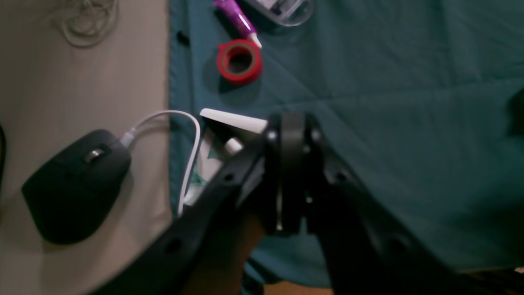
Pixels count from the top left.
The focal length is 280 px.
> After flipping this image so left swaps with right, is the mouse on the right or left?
right
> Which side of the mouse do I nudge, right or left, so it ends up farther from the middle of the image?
right
